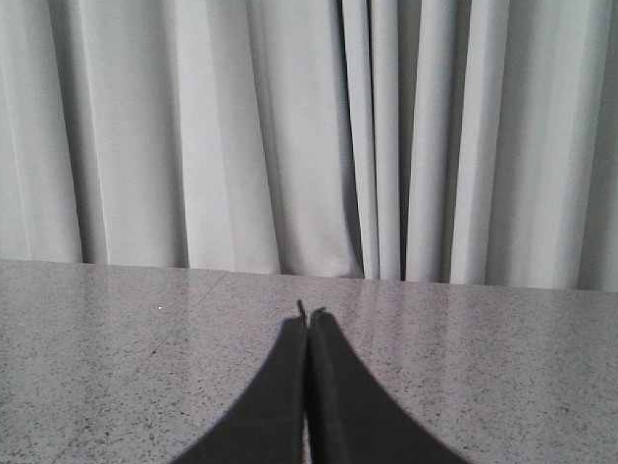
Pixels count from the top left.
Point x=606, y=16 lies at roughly 53.9 cm from the camera.
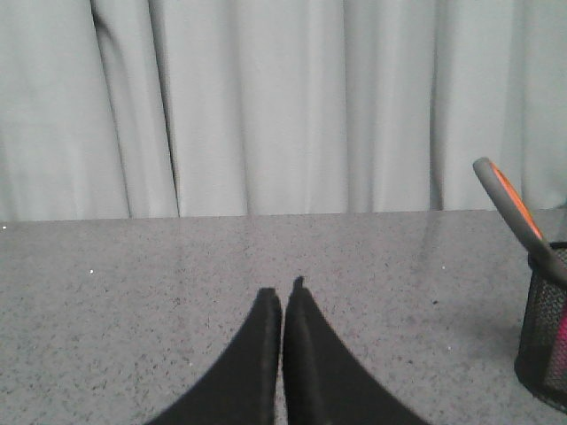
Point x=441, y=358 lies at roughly 35.3 cm from the camera.
